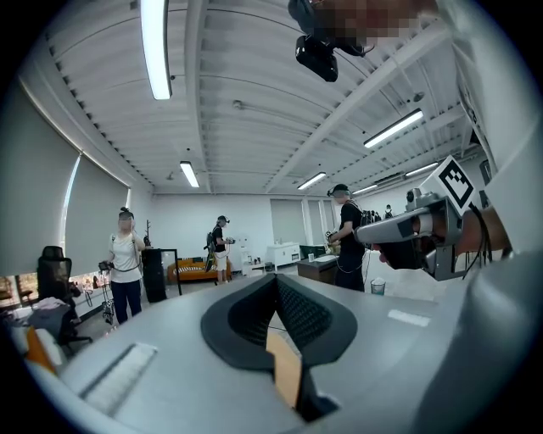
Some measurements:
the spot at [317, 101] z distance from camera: 1.341 m
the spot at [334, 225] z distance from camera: 5.591 m
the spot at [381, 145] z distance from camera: 2.201 m
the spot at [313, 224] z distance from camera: 5.160 m
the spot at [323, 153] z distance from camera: 2.605 m
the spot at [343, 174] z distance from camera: 3.708 m
